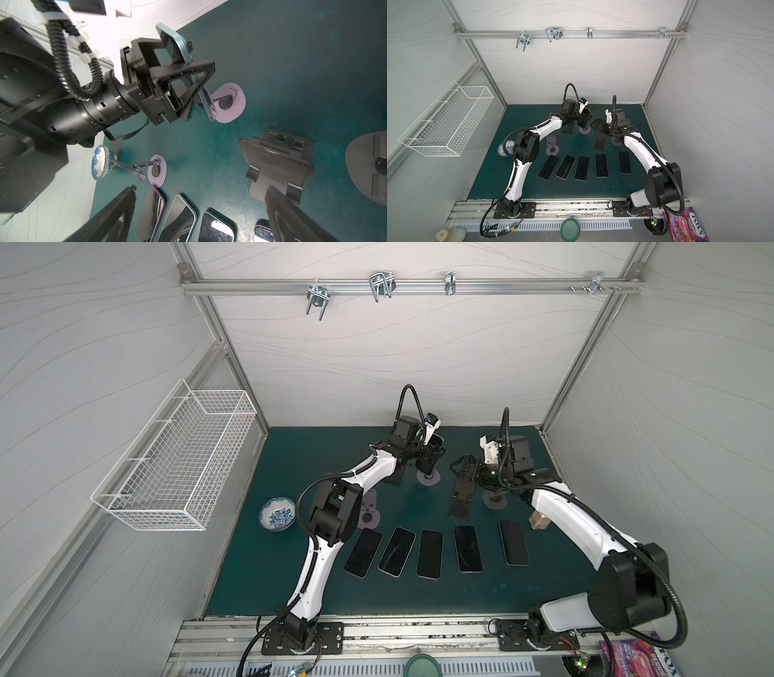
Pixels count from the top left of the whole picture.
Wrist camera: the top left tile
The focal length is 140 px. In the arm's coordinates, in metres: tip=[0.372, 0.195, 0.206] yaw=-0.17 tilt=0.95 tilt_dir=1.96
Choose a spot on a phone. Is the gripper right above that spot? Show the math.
Phone: pixel (177, 44)
Where the gripper would land: (254, 175)
Offset right in the picture ≈ -0.027 m
Offset up in the picture ≈ 0.131 m
Picture right, in the arm's axes = (cos(yaw), sin(yaw)) = (cos(-0.17), sin(-0.17)) = (0.986, -0.169)
Picture up, in the arm's axes = (-sin(yaw), cos(yaw)) = (0.169, 0.986)
Move = offset right · picture right + offset up · picture up = -0.027 · (0.986, -0.169) + 0.131 · (0.169, 0.986) = (-0.004, 0.134) m
Target = tip + move = (0.372, 0.195) + (-0.004, 0.134) = (0.368, 0.329) m
Length of the move = √((-0.004)² + 0.134²) = 0.134 m
Lined up (within 0.02 m)? 0.134 ≥ 0.02, so no
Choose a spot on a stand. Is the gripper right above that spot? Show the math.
Stand: pixel (234, 105)
Where the gripper would land: (254, 175)
Offset right in the picture ≈ -0.038 m
Offset up in the picture ≈ 0.127 m
Picture right, in the arm's axes = (cos(yaw), sin(yaw)) = (cos(-0.17), sin(-0.17)) = (0.986, -0.169)
Picture up, in the arm's axes = (-sin(yaw), cos(yaw)) = (0.169, 0.986)
Move = offset right · picture right + offset up · picture up = -0.038 · (0.986, -0.169) + 0.127 · (0.169, 0.986) = (-0.016, 0.132) m
Target = tip + move = (0.372, 0.195) + (-0.016, 0.132) = (0.356, 0.327) m
Length of the move = √((-0.016)² + 0.132²) = 0.133 m
Lined up (within 0.02 m)? 0.133 ≥ 0.02, so no
